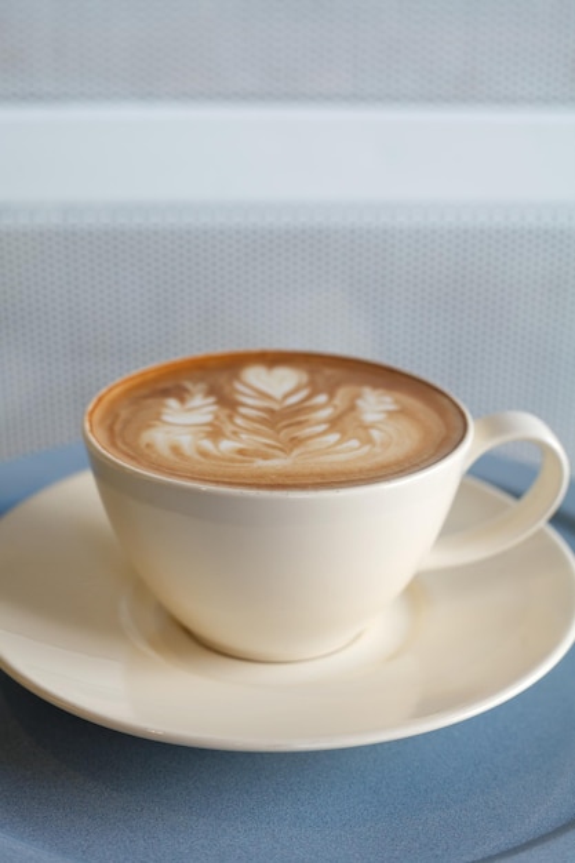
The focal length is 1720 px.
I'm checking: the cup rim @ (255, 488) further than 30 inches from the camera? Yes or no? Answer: No.
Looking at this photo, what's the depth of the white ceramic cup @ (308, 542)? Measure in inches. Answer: 16.3
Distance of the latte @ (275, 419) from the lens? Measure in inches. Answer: 18.2
